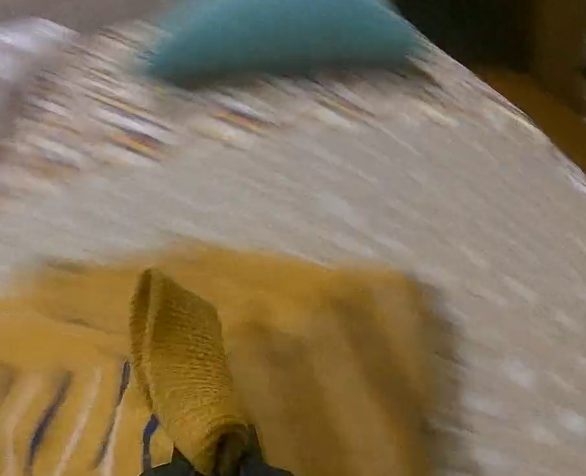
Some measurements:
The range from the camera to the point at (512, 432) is 174 millimetres.
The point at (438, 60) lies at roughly 662 millimetres from the camera.
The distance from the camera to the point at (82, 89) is 794 millimetres.
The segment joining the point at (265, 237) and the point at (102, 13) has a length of 1874 millimetres.
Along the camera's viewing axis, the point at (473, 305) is 239 millimetres out.
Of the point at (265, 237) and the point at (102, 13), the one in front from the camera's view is the point at (265, 237).
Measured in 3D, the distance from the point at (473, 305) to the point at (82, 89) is 899 millimetres.
